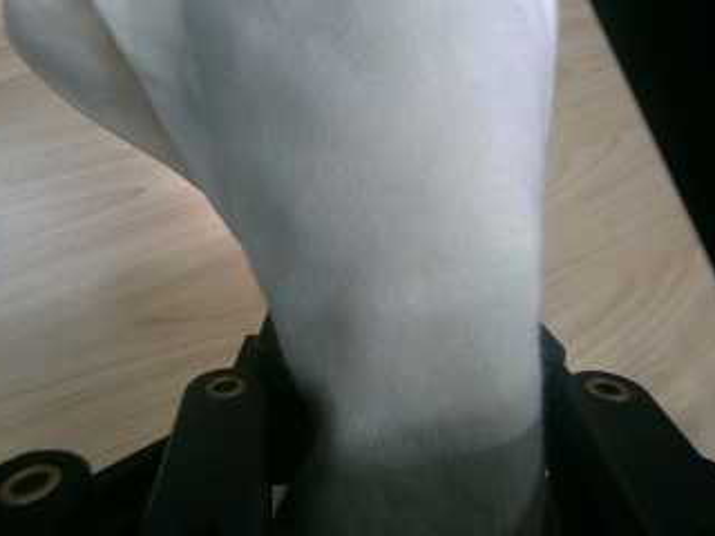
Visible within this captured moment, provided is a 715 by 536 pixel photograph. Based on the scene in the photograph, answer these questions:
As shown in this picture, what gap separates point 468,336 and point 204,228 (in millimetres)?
193

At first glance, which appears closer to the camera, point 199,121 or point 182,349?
point 199,121

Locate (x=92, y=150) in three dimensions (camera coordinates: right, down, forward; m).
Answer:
(-0.122, -0.054, 0.219)

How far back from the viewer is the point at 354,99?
64mm

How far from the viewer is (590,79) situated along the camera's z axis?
1.270 feet

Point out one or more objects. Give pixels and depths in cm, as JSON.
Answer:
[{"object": "sock", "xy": [392, 224], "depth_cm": 6.5}]

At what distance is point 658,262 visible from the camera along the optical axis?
37.5cm

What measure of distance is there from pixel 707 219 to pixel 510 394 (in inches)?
19.76

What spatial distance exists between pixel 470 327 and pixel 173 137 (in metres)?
0.06

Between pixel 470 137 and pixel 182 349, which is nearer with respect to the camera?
pixel 470 137

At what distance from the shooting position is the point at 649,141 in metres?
0.40

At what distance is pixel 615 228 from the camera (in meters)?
0.36

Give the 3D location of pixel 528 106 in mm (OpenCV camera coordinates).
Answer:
(24, -23, 70)

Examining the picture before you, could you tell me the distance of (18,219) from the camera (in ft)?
0.66

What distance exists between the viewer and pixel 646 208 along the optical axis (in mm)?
383

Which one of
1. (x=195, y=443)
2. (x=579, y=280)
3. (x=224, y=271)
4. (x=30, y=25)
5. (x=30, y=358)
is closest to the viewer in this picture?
(x=195, y=443)

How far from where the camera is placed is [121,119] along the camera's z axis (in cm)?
9.0

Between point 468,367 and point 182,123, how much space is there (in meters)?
0.06
